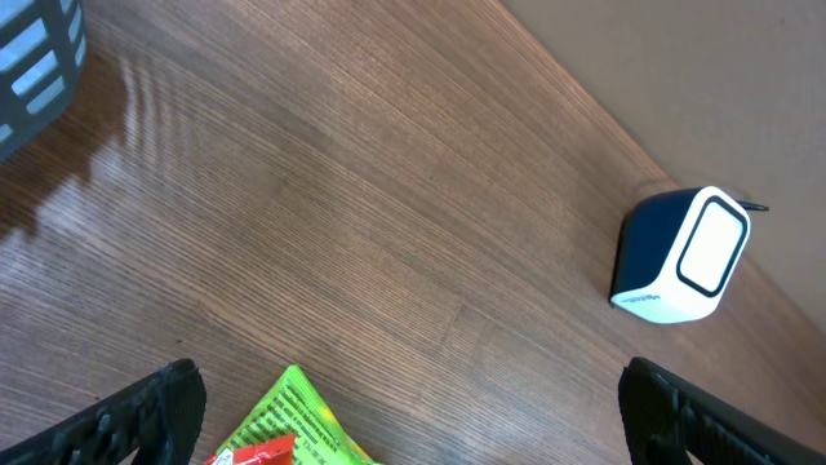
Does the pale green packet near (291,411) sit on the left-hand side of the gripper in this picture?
Yes.
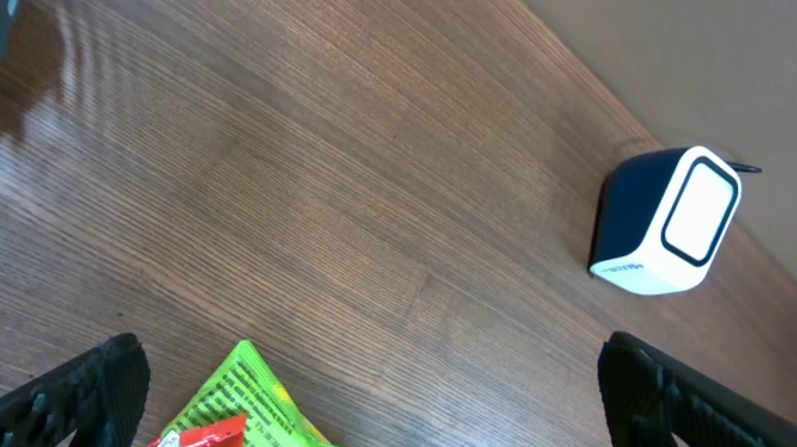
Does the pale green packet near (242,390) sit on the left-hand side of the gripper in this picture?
Yes.
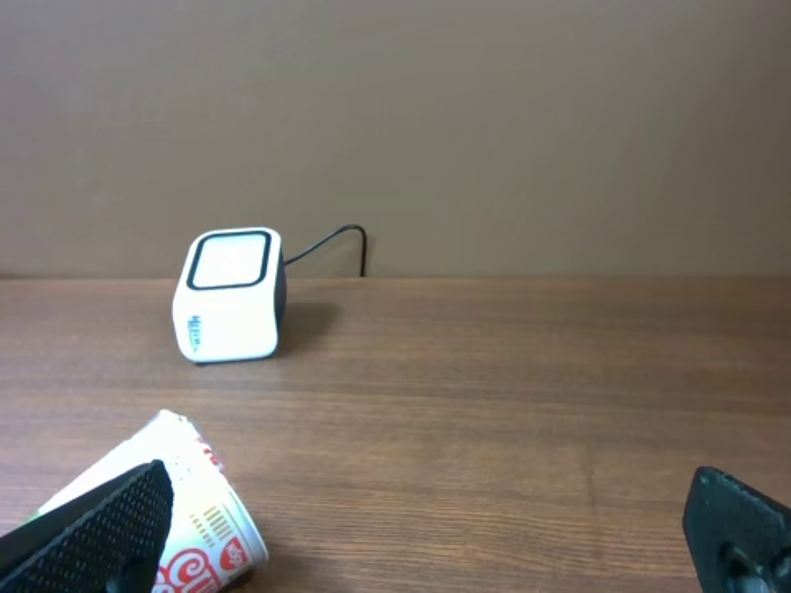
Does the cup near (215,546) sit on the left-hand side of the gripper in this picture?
Yes.
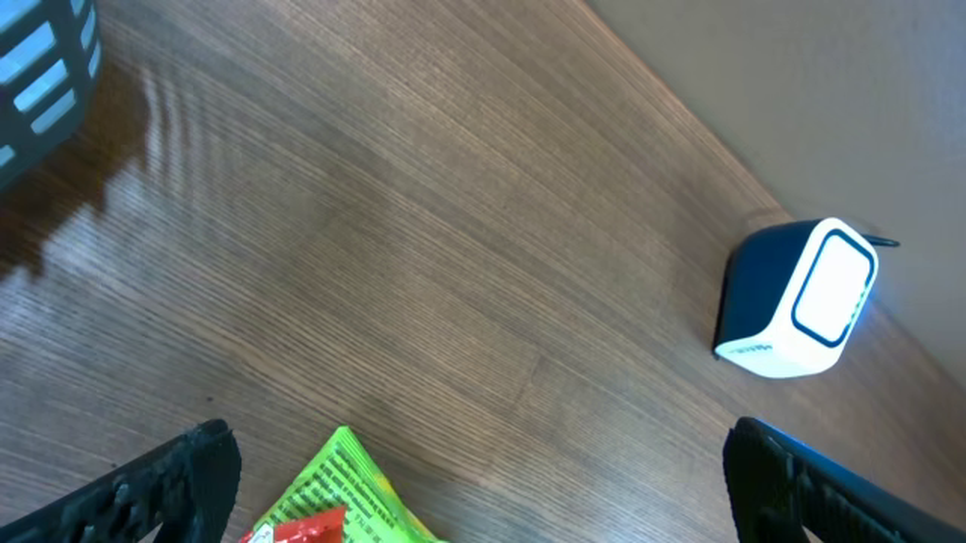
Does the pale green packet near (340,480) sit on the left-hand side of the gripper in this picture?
Yes.
